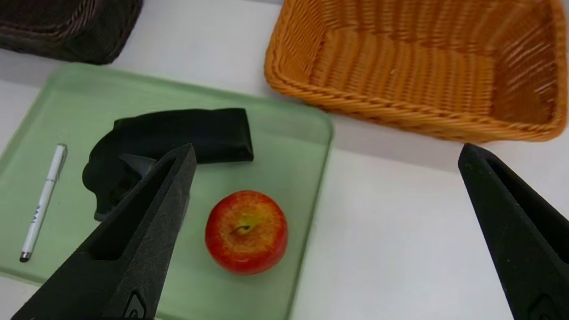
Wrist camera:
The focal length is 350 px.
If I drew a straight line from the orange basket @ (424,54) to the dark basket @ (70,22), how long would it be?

~417 mm

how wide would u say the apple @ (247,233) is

~73 mm

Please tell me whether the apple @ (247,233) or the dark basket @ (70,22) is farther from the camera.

the dark basket

